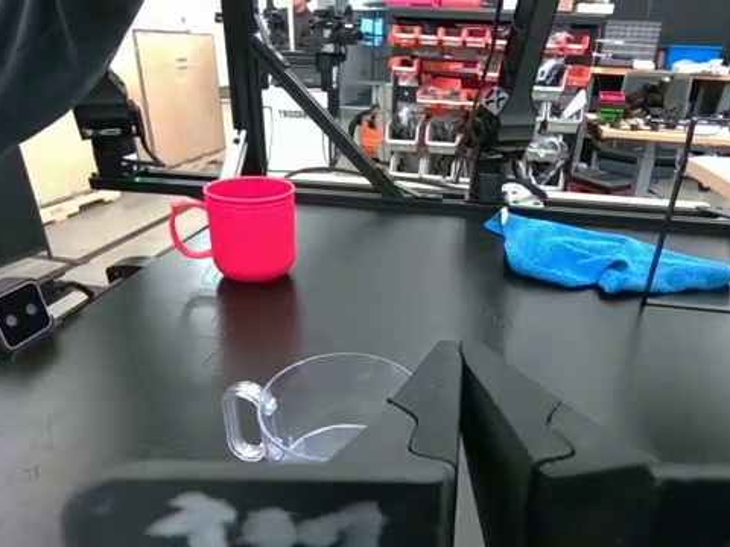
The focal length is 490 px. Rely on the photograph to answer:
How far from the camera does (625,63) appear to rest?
344.8cm

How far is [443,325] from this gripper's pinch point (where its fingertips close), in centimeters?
33.0

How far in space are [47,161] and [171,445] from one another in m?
3.446

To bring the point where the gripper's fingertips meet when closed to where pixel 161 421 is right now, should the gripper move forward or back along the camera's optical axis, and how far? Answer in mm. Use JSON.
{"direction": "forward", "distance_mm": 216}

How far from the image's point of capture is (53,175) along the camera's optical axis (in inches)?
125.59

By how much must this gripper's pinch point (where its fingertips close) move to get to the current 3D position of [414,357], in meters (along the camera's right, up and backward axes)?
(0.020, -0.048, -0.278)

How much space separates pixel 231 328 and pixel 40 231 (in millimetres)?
2962

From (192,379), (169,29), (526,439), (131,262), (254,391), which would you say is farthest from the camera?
(169,29)

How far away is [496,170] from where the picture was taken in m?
0.698

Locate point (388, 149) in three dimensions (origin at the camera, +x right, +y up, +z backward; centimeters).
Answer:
(13.1, 64.2, -253.2)

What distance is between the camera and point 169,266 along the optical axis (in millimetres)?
548

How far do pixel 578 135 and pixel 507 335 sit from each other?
218.6 cm

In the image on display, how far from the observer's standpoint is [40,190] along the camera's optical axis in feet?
10.201

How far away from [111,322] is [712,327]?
540 mm

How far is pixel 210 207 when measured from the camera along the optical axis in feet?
1.568

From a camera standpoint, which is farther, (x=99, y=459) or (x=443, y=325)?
(x=443, y=325)

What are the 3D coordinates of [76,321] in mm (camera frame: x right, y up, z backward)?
(-246, -41, -441)

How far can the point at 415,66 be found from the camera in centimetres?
240.0

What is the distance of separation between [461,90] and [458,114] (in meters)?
0.153

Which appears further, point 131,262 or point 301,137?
point 301,137

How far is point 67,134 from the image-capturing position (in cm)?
325.1

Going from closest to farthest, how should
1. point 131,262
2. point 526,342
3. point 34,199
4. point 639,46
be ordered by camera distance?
1. point 526,342
2. point 131,262
3. point 34,199
4. point 639,46

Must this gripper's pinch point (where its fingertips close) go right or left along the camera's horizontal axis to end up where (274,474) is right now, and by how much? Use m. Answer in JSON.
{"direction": "left", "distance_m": 0.027}

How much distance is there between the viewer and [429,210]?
732 millimetres

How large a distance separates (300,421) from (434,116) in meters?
2.324

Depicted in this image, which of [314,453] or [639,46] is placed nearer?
[314,453]

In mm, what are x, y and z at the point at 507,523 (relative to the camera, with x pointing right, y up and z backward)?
(20, -35, -66)
